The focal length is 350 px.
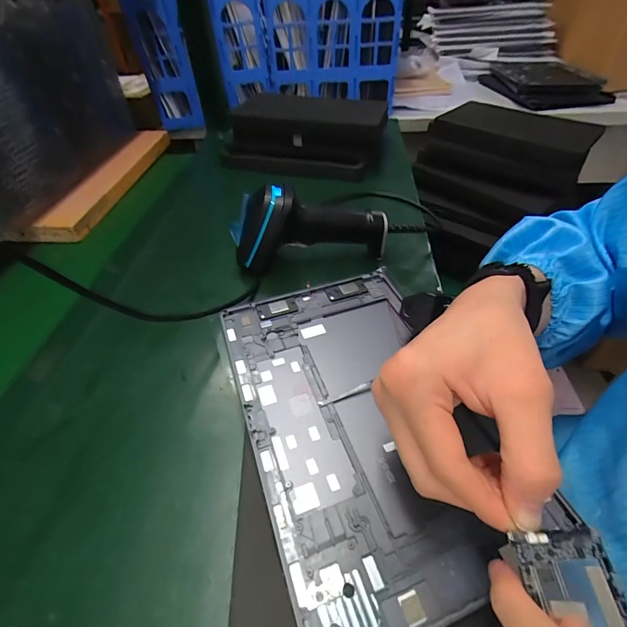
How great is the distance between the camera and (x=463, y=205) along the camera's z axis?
2.117 ft

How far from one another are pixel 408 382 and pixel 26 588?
249 millimetres

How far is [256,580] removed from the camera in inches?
7.39

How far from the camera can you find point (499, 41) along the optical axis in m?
0.914

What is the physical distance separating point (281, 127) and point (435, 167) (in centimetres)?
29.6

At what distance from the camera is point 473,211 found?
0.638m

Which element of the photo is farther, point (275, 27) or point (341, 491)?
point (275, 27)

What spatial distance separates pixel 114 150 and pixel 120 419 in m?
0.552

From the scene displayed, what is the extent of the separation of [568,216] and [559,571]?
0.291 m

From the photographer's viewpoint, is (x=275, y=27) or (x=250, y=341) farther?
(x=275, y=27)

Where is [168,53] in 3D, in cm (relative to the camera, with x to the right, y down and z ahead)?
(-27.8, -50.0, 67.5)

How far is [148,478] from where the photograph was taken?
0.808 feet

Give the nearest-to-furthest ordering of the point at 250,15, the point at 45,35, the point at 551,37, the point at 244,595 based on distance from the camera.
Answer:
1. the point at 244,595
2. the point at 45,35
3. the point at 250,15
4. the point at 551,37

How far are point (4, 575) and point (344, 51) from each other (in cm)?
83.0

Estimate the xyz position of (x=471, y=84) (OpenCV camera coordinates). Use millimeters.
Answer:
(406, -588, 903)

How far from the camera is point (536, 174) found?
574 millimetres

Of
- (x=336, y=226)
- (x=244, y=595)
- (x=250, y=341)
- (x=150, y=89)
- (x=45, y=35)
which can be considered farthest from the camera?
(x=150, y=89)

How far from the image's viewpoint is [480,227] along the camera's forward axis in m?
0.638

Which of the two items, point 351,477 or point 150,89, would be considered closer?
point 351,477

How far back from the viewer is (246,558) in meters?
0.196

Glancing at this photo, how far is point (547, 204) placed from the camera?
58.5cm

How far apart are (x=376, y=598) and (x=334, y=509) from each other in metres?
0.046

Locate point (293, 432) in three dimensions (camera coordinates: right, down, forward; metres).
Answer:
(-0.014, 0.084, 0.247)
